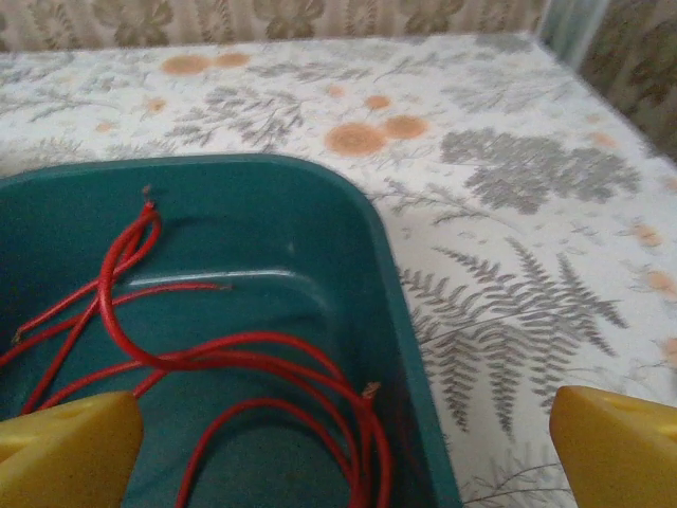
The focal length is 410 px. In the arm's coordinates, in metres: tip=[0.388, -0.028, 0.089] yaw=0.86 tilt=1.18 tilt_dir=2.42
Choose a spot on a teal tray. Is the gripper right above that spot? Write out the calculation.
Teal tray: at (318, 212)
Spot straight below the gripper: (341, 488)
Error right in the picture ≈ -0.009 m
Error up in the picture ≈ 0.093 m
Picture right, in the arm's axes = (cos(yaw), sin(yaw)) = (cos(0.86), sin(0.86)) = (0.652, 0.758)
Picture up, in the arm's axes = (-sin(yaw), cos(yaw)) = (-0.758, 0.652)
Move = error right × picture right + error up × picture up = -0.009 × (0.652, 0.758) + 0.093 × (-0.758, 0.652) = (-0.076, 0.054) m
Target = tip + move = (0.388, -0.028) + (-0.076, 0.054) = (0.312, 0.026) m
Distance to move = √((-0.076)² + 0.054²) = 0.093 m
Lined up (within 0.02 m)? 0.093 ≥ 0.02, so no
